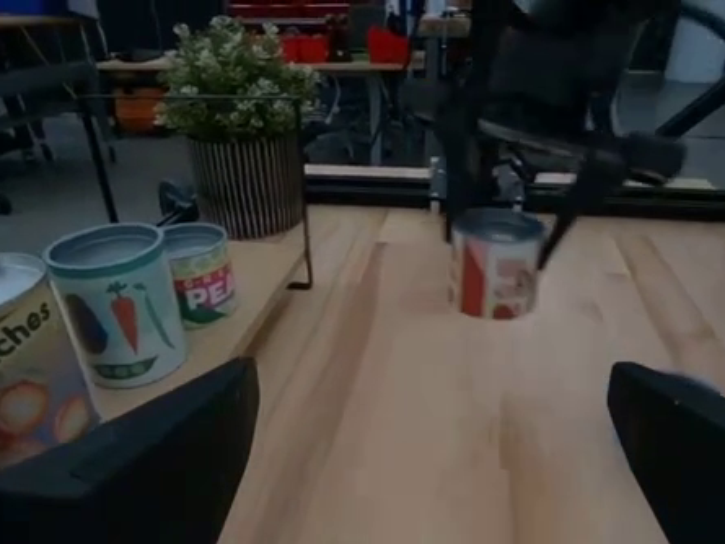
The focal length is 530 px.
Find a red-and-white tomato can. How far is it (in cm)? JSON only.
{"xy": [494, 267], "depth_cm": 36.1}
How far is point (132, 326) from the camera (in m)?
0.304
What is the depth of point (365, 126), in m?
3.691
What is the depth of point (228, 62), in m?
0.555
